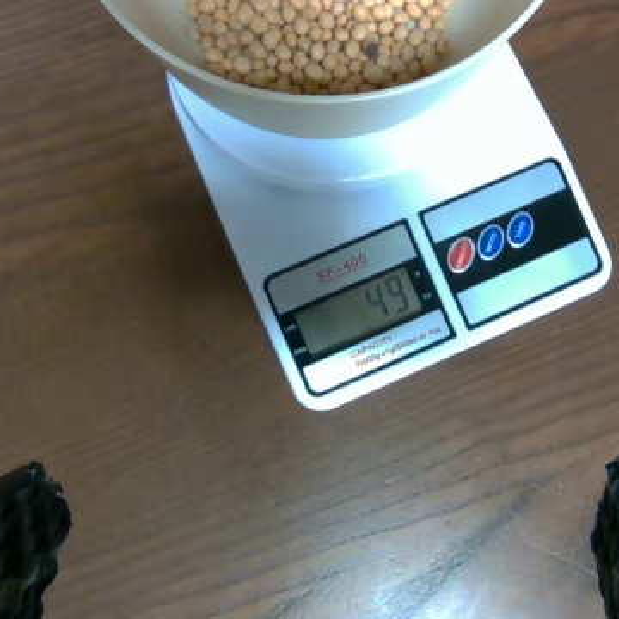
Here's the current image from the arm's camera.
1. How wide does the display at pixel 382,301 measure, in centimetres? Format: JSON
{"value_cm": 2}
